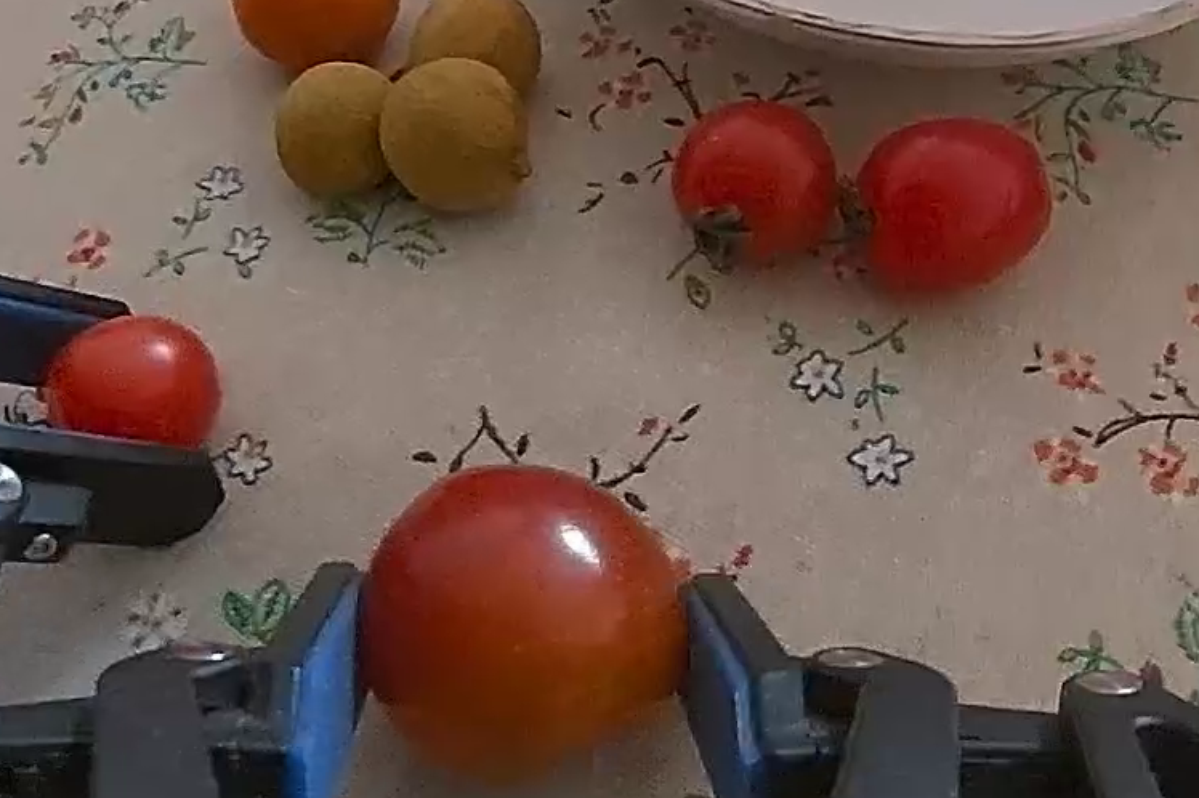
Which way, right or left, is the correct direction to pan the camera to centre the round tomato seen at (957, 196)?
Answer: right
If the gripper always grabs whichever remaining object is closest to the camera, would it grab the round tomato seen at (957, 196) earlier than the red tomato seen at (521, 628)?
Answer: no
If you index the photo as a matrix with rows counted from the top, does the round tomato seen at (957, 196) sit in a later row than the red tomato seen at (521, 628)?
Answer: no
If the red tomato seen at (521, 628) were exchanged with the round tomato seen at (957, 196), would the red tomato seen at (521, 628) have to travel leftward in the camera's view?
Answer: no
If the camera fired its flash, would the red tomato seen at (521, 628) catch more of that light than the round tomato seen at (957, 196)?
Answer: yes
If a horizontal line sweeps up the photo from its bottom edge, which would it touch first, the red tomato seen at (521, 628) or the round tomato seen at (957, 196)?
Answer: the red tomato
